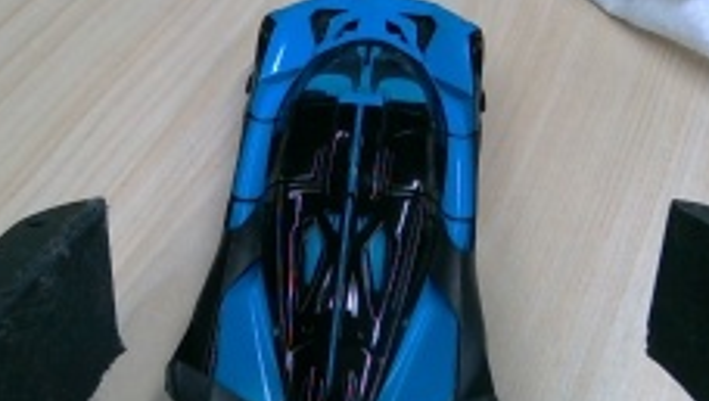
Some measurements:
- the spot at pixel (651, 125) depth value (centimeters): 21.0
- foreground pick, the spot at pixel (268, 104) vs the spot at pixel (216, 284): spot at pixel (216, 284)
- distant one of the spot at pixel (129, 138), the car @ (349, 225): spot at pixel (129, 138)
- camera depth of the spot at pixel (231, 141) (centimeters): 20.9
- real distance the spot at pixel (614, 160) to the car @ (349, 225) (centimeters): 9.2
